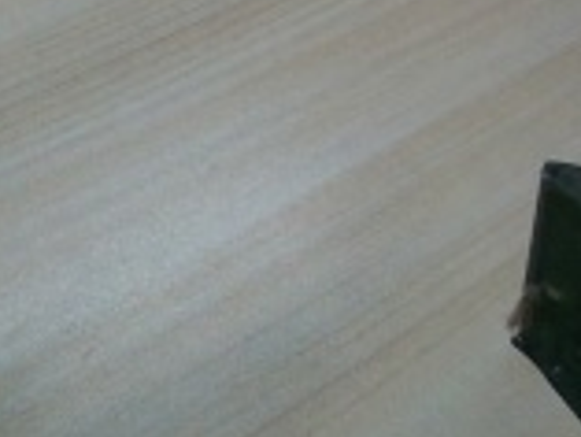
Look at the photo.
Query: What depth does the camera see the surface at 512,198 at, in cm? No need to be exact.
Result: About 16 centimeters from the camera.
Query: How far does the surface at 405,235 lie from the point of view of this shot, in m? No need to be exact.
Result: 0.15 meters or so.
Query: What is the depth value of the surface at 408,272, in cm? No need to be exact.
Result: It's 14 centimeters away.
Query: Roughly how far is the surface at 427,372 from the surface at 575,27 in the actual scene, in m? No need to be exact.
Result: Best guess: 0.09 meters.
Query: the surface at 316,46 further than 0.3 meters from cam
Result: No
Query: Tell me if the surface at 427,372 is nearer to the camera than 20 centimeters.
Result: Yes
